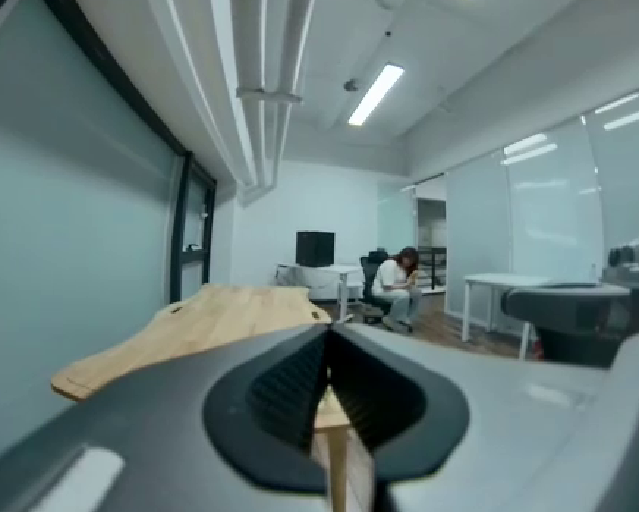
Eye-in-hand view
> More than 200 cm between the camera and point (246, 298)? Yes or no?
No.
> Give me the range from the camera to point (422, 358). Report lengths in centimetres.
7.2 cm.
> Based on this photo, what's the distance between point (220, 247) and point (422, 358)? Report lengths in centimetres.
225.3 cm.
